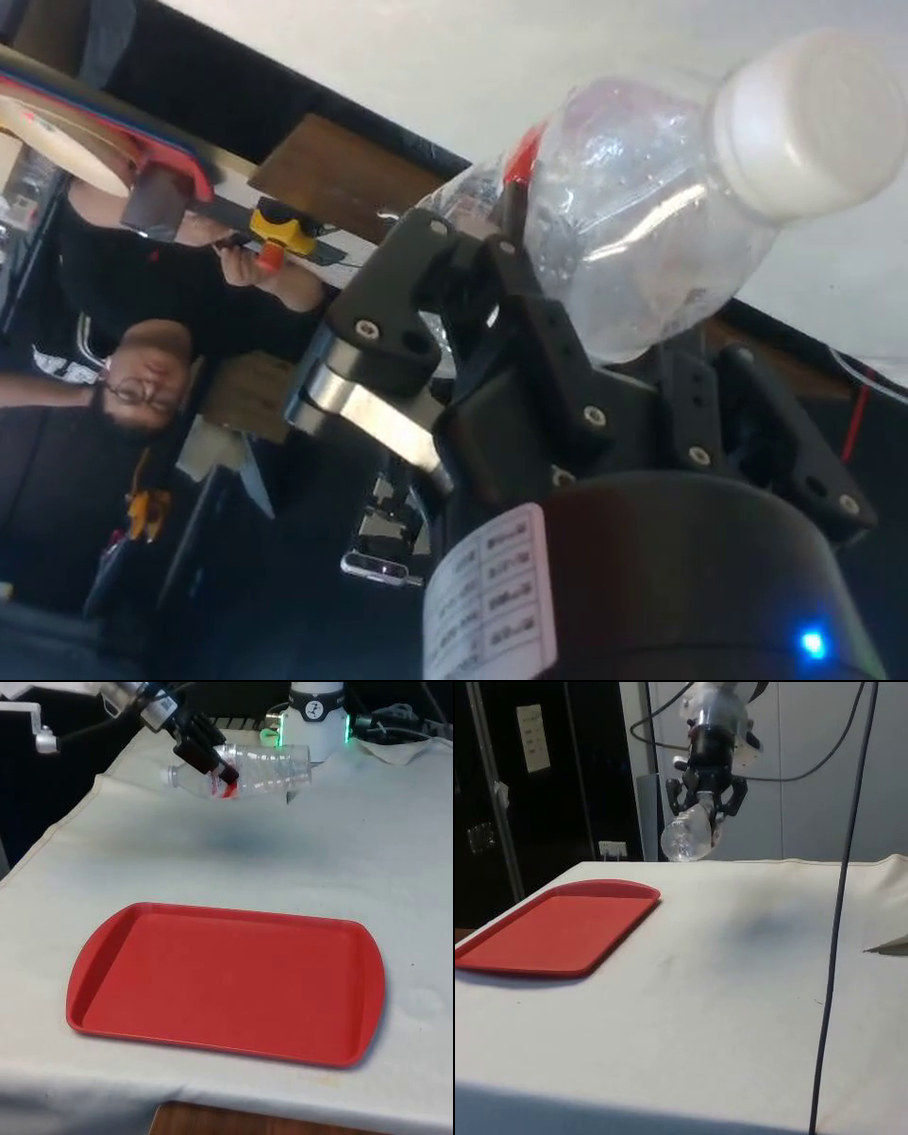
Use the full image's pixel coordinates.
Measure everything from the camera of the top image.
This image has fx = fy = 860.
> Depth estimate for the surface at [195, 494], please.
3.89 meters
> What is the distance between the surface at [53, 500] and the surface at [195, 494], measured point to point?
0.59 meters
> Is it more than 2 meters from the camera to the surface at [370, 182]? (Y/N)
N
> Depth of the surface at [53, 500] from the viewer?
3.78 meters
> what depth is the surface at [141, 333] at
1.94 meters
